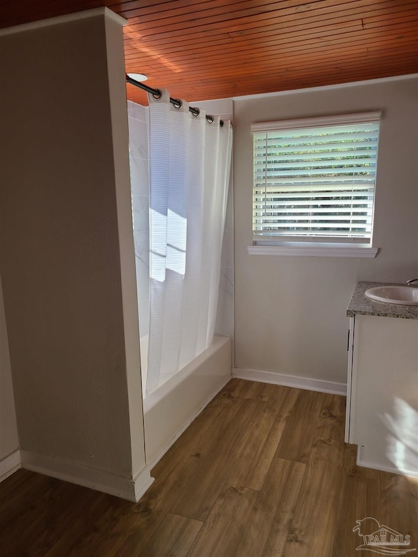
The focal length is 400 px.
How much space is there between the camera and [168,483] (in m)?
2.04

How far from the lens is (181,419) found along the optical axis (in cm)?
250

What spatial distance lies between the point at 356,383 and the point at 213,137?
174 cm

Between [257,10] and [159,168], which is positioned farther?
[159,168]

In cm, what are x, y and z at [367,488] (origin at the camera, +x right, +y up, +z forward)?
(78, -104, 199)

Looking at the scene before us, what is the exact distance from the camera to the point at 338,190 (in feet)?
9.04

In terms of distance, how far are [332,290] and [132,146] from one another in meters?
1.74

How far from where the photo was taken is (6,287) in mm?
2006

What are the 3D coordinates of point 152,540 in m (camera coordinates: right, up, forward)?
(-0.24, -1.10, 1.69)

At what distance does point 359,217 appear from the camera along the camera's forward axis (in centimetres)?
273

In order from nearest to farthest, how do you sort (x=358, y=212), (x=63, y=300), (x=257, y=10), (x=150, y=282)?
(x=257, y=10)
(x=63, y=300)
(x=150, y=282)
(x=358, y=212)

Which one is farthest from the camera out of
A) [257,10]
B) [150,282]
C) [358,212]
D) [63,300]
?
[358,212]

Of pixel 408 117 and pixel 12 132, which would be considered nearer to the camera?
pixel 12 132

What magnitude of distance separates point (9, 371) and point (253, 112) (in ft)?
7.54

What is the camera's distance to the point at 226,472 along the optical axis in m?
2.12

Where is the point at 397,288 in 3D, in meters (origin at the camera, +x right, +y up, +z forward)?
(1.19, -0.07, 2.55)

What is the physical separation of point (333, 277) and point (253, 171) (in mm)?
966

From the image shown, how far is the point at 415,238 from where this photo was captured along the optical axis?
8.57ft

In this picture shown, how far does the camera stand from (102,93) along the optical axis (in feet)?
5.34

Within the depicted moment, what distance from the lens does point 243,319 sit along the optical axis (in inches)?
126

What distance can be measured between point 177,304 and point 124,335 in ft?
2.08

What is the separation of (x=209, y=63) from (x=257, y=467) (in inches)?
86.7

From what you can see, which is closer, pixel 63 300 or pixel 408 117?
pixel 63 300
